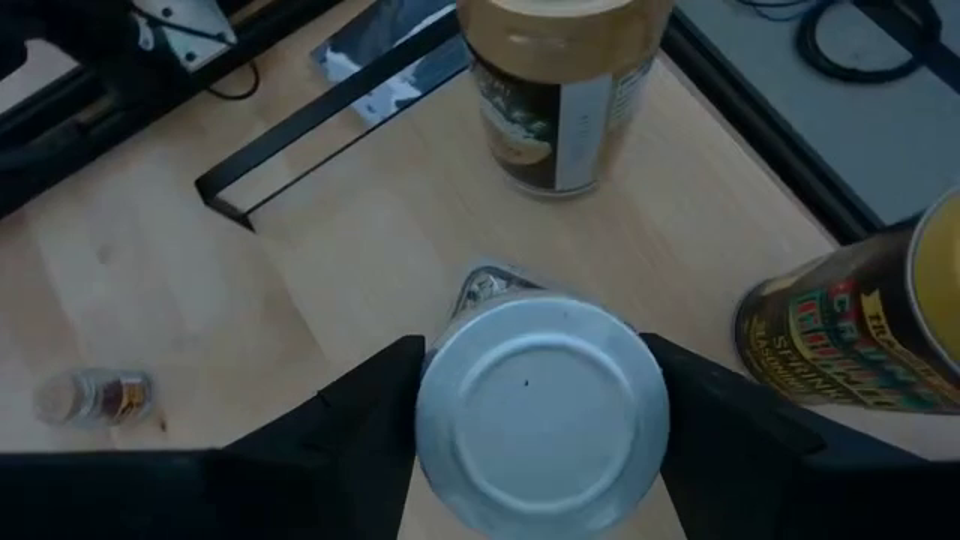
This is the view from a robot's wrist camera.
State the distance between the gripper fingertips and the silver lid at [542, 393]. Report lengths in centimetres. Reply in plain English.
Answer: 2.7 centimeters from the fingertips.
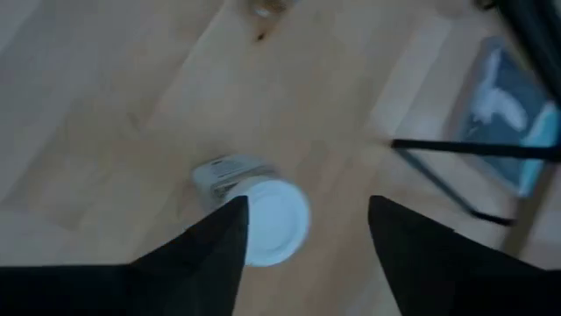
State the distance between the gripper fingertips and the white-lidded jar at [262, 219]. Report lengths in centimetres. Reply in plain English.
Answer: 3.5 centimeters from the fingertips.
